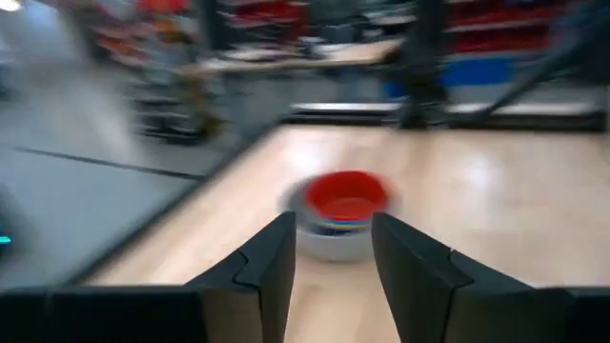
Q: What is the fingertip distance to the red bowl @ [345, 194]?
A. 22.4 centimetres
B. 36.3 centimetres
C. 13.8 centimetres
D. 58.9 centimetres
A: B. 36.3 centimetres
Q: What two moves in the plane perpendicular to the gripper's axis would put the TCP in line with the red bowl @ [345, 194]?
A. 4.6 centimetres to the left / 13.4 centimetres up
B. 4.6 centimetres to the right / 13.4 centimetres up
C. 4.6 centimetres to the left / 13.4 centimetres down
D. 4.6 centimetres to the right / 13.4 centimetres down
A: D. 4.6 centimetres to the right / 13.4 centimetres down
